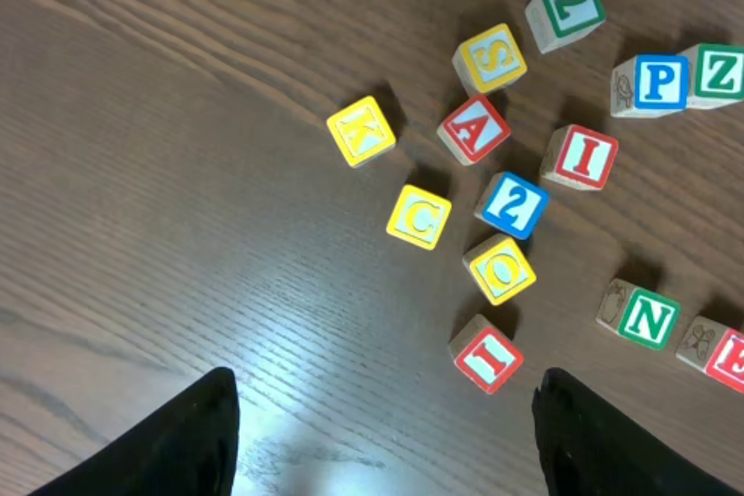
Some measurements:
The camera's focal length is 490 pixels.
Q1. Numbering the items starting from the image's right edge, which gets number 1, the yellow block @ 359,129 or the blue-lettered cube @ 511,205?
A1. The blue-lettered cube

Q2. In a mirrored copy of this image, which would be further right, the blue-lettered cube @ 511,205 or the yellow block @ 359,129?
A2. The yellow block

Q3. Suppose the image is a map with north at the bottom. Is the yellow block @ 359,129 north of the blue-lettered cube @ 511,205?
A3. No

